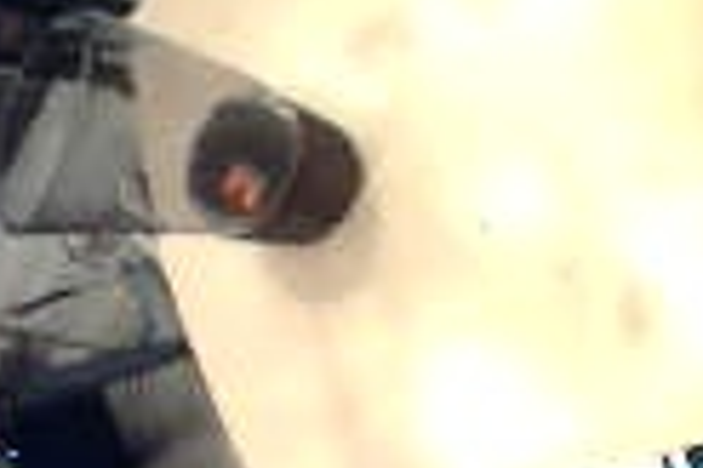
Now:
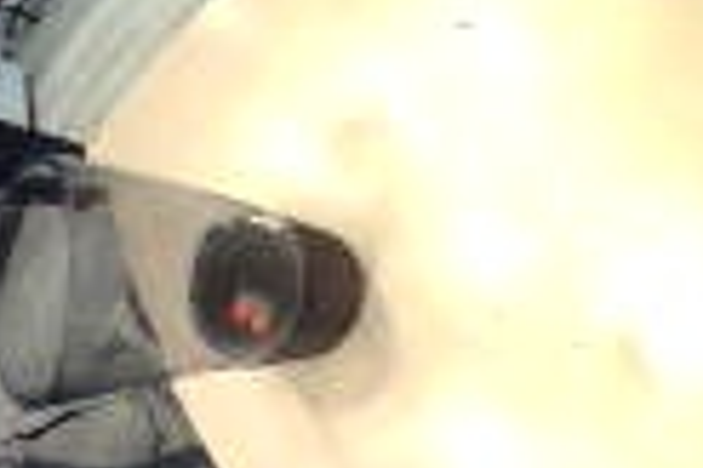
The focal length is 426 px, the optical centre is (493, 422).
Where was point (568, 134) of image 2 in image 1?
[591, 70]
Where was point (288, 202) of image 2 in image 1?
[299, 89]
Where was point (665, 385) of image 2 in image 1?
[640, 332]
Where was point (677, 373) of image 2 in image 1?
[654, 323]
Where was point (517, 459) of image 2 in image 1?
[481, 379]
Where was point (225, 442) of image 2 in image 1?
[200, 314]
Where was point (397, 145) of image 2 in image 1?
[421, 54]
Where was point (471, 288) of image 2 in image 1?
[466, 202]
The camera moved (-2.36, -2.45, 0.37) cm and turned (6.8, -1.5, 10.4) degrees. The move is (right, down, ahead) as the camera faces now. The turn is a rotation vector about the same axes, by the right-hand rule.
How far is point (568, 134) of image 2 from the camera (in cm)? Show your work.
Same point in image 1: (591, 70)
Lens distortion: too large to triangulate
Estimated depth ~ 30.1 cm
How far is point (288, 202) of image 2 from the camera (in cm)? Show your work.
Same point in image 1: (299, 89)
Lens distortion: too large to triangulate
Estimated depth ~ 34.7 cm
